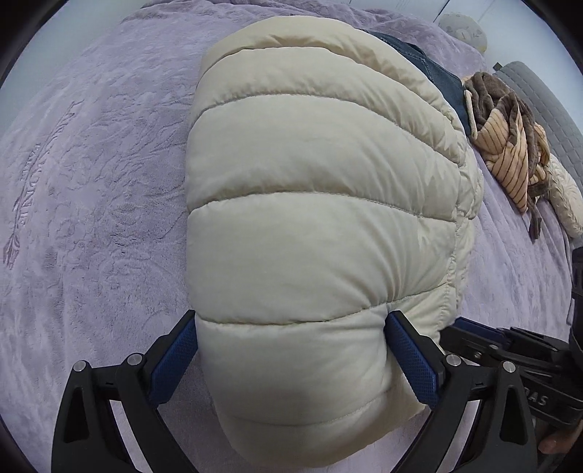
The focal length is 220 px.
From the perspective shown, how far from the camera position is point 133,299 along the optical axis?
0.13 meters

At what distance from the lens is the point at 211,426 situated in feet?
0.38

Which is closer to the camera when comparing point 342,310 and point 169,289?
point 342,310

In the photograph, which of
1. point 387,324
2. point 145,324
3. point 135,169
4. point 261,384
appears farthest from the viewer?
point 135,169

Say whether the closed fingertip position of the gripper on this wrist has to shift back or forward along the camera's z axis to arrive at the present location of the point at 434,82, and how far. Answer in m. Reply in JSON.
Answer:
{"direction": "forward", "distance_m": 0.173}

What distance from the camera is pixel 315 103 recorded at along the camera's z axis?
8.6 cm

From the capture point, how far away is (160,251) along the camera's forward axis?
0.15 meters

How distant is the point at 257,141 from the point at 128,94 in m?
0.26

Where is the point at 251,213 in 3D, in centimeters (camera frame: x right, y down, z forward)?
(-1.5, -1.3, 8.1)

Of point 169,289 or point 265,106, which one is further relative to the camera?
point 169,289

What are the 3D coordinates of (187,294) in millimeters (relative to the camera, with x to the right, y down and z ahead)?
(-74, 33, 144)

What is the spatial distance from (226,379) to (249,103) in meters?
0.12

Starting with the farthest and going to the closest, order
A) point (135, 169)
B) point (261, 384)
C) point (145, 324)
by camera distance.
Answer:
point (135, 169), point (145, 324), point (261, 384)

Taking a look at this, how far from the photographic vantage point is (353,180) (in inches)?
3.41

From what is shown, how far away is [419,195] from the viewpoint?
106 millimetres

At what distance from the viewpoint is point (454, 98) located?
12.40 inches

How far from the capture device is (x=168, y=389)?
6.5 cm

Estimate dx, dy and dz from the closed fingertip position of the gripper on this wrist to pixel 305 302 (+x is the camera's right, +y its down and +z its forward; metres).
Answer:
(0.005, -0.016, -0.052)

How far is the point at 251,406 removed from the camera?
8.0cm

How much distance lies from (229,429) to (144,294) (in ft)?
0.35

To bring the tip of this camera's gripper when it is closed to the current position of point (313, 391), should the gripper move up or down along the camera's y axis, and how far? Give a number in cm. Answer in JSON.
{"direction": "down", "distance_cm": 2.3}

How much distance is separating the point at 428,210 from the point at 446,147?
55mm

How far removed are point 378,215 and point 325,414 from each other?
91 mm

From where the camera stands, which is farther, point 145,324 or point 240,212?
point 145,324

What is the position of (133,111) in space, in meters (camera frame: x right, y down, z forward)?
(-0.178, -0.152, 0.169)

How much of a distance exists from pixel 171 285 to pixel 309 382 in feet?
0.38

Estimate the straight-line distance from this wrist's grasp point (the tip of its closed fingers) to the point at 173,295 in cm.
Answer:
8.4
